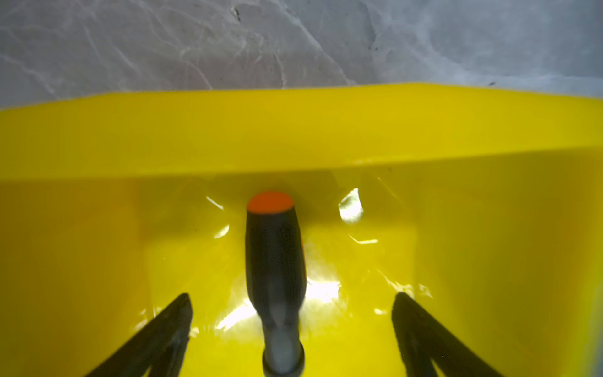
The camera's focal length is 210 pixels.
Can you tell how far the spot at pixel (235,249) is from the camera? 12.7 centimeters.
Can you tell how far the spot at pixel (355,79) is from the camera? 11.6 centimeters.
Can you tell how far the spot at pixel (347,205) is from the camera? 13.1 centimeters.
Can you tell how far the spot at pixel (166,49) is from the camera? 10.5 centimeters.
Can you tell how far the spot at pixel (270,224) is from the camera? 10.5 centimeters.
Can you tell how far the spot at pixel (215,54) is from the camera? 10.8 centimeters.
